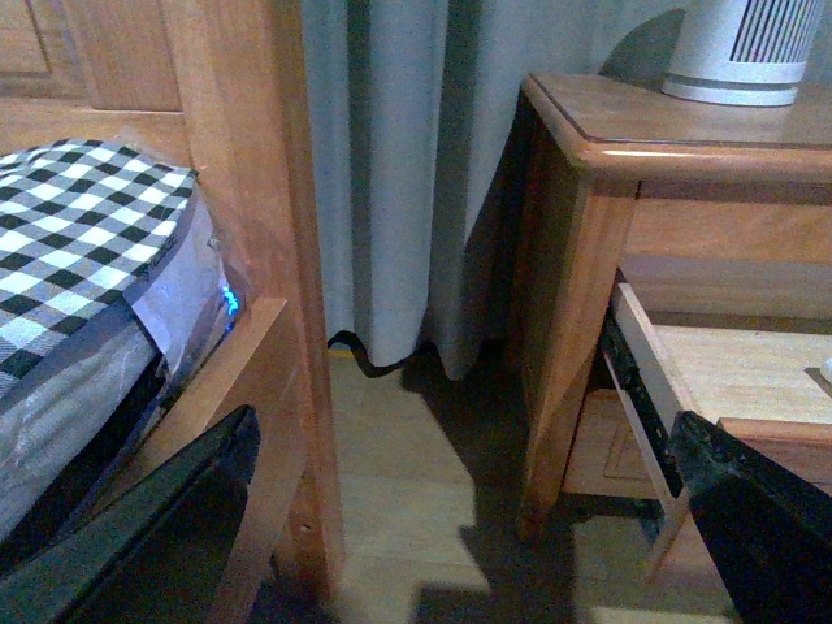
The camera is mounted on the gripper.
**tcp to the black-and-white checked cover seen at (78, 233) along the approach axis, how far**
approximately 15.2 centimeters

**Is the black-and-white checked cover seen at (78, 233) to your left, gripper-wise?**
yes

